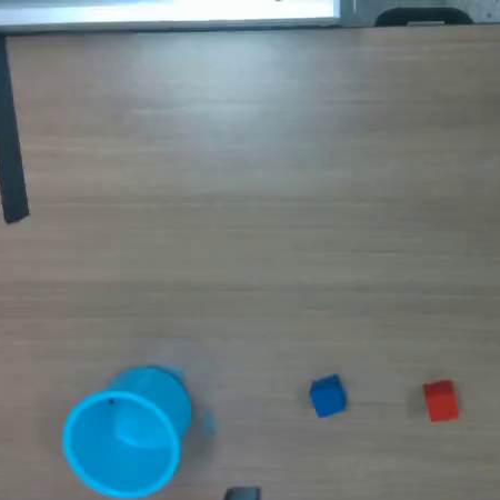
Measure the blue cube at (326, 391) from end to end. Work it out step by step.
Physical span ≈ 3.4 cm
Endpoints: (322, 378), (334, 414)
Span in pixels = sqrt((334 - 322)^2 + (414 - 378)^2) = 38 px
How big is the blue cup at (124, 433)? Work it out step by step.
Physical span ≈ 11.1 cm
Endpoints: (107, 495), (144, 367)
Span in pixels = sqrt((144 - 107)^2 + (495 - 367)^2) = 133 px
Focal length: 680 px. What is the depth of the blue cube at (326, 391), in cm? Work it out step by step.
Distance = focal length * physical span / span in pixels = 680 * 3.4 / 38 = 60.8 cm
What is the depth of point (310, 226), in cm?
58.5
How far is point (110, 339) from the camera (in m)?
0.628
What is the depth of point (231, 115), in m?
0.565
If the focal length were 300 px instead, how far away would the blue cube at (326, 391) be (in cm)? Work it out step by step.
Distance = focal length * physical span / span in pixels = 300 * 3.4 / 38 = 26.8 cm
